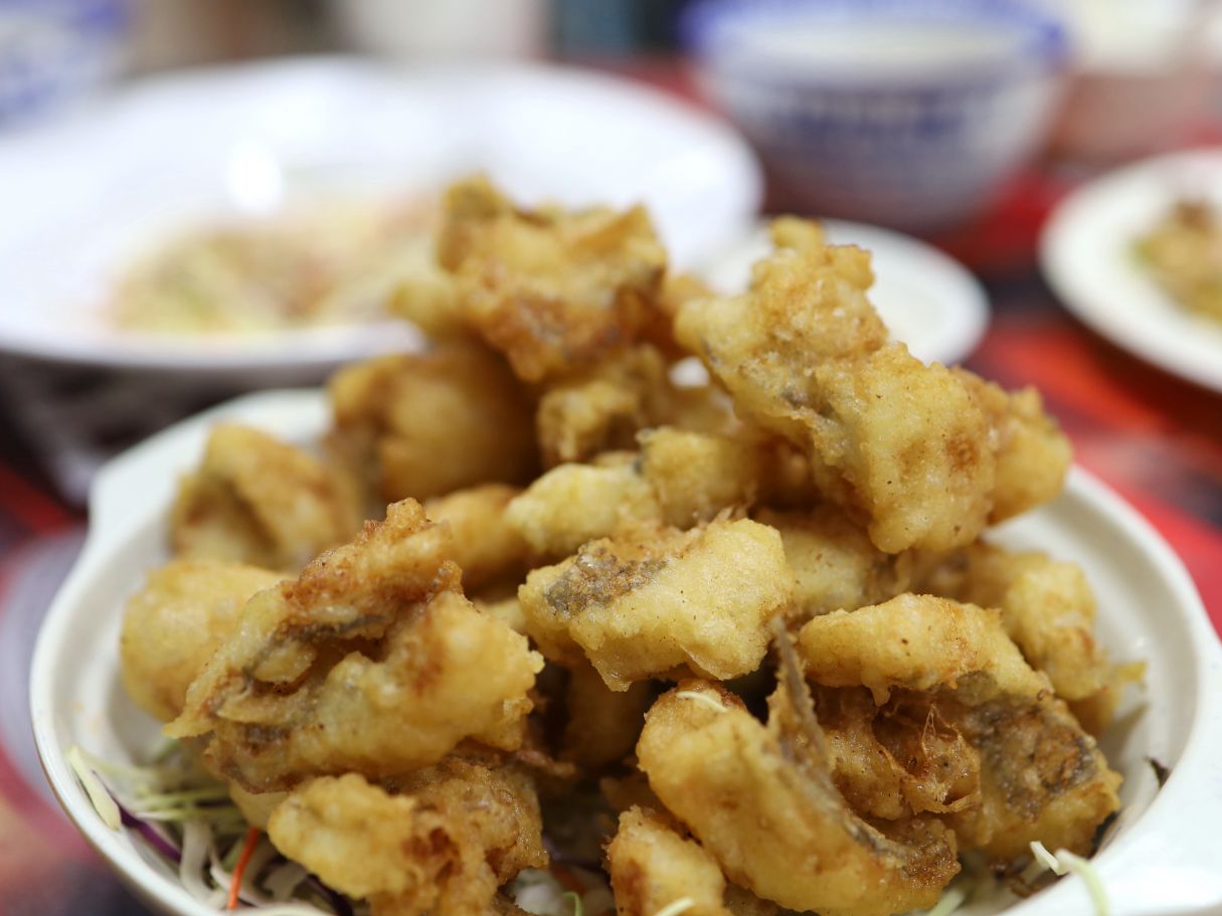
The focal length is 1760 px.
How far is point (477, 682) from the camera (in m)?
0.298
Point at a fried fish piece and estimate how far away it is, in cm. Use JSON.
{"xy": [359, 668], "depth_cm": 30.6}
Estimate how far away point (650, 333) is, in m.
0.386
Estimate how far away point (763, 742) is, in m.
0.292
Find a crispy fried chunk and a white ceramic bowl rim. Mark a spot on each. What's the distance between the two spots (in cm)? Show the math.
Crispy fried chunk: pixel (780, 806), depth ≈ 29.1 cm
White ceramic bowl rim: pixel (1064, 912), depth ≈ 27.8 cm
Difference across the image ≈ 4.6 cm
Depth difference = 29.1 - 27.8 = 1.3 cm
Straight-line distance = √(difference across the image² + depth difference²) = √(4.6² + 1.3²) = 4.8 cm
